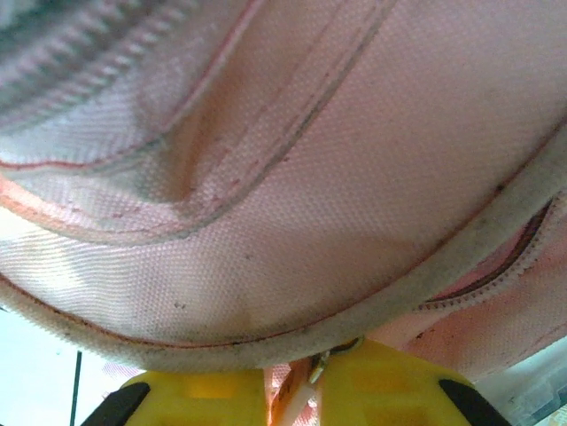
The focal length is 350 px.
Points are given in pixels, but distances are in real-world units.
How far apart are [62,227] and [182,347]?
3.1 cm

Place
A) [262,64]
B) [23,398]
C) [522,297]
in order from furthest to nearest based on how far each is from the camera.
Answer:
1. [23,398]
2. [522,297]
3. [262,64]

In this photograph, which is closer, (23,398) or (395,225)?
(395,225)

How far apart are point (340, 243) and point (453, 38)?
0.122 feet

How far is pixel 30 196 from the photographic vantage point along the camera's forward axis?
6.3 centimetres

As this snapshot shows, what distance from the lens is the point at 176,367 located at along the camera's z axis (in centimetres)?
6.8

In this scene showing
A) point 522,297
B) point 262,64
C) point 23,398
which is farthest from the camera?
point 23,398

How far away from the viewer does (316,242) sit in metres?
0.062

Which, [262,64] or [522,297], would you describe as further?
[522,297]

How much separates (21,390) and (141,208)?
0.295m

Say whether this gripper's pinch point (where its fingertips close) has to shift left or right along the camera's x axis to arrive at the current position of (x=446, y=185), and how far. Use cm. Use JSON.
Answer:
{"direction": "right", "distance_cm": 2.6}

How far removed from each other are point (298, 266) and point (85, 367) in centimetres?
24.7

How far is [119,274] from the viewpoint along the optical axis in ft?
0.209

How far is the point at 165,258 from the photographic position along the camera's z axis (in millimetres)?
63

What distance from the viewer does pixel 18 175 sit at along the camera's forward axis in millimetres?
62

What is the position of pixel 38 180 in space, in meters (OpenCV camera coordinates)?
(-0.043, -0.006, 0.061)

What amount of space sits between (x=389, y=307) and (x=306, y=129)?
0.035 m

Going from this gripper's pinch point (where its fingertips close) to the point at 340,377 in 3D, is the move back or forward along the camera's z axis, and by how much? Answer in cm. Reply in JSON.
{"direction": "back", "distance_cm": 2.7}

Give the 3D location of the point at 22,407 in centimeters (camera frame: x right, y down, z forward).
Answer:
(-19.8, 14.5, 26.3)

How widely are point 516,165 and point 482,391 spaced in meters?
0.158

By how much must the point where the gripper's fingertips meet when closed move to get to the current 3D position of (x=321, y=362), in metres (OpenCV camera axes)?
(0.006, -0.004, -0.021)

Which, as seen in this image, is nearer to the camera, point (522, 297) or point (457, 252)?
point (457, 252)

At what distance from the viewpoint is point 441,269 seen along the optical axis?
62 millimetres

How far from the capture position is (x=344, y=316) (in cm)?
6.5

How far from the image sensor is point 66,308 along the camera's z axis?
68 millimetres

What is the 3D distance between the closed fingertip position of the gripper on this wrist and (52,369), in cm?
24.3

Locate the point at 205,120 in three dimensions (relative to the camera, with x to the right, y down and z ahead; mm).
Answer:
(-13, -16, 57)
